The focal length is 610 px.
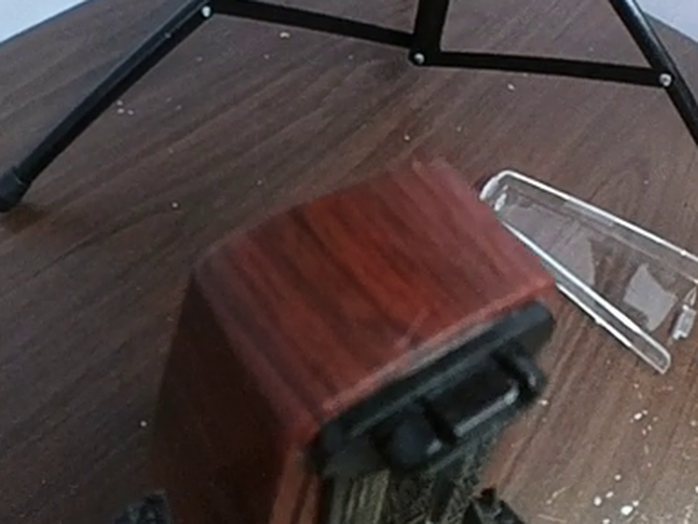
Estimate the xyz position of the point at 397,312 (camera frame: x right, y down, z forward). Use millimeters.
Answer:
(5, 5, 63)

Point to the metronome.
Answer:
[349, 289]

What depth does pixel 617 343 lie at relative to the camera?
0.30m

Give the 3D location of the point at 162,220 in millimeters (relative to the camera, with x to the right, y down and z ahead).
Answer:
(-100, -22, 315)

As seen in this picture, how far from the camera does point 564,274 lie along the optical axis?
321mm

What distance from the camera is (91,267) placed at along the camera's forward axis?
292mm

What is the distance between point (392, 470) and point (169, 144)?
32.2 centimetres

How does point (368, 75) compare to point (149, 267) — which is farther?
point (368, 75)

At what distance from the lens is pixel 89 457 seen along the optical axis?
23.5 centimetres

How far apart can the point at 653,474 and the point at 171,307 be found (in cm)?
24.6

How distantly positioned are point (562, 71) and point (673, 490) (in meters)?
0.23

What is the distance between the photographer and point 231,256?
2.59 inches

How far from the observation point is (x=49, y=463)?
230 millimetres

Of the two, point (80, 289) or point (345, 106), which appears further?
point (345, 106)

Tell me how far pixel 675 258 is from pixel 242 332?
34.9 centimetres

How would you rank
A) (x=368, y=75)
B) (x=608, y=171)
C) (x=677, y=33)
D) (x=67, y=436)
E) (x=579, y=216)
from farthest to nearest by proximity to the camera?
(x=677, y=33) → (x=368, y=75) → (x=608, y=171) → (x=579, y=216) → (x=67, y=436)

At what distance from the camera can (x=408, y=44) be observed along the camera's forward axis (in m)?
0.38

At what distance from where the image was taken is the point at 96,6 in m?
0.43
